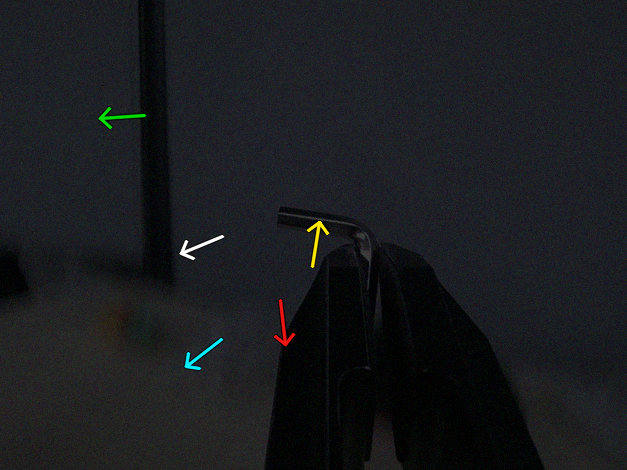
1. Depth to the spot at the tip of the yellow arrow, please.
4.0in
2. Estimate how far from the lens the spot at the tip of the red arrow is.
2.5in
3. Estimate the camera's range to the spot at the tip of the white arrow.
32.1in
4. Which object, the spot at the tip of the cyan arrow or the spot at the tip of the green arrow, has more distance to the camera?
the spot at the tip of the green arrow
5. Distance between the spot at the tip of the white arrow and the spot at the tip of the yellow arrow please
30.1in
